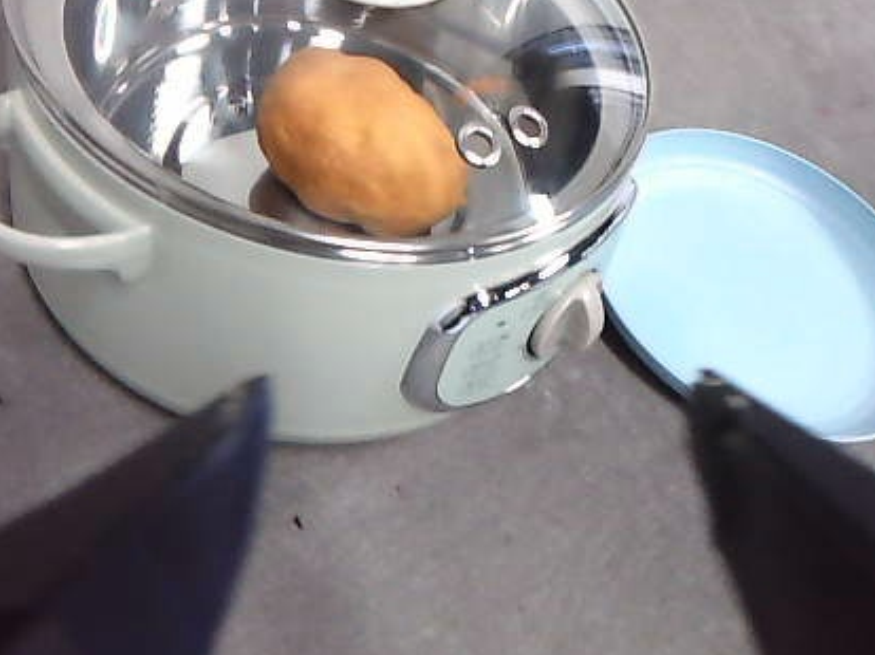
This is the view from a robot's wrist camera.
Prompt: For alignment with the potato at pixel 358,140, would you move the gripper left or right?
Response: left

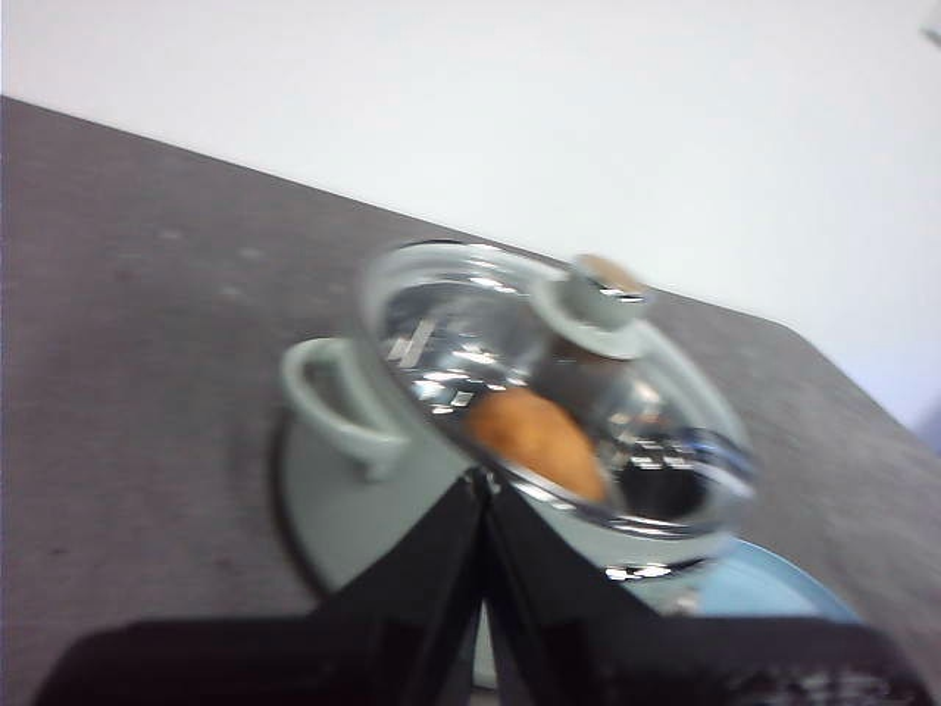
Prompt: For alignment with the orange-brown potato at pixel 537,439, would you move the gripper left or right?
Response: right

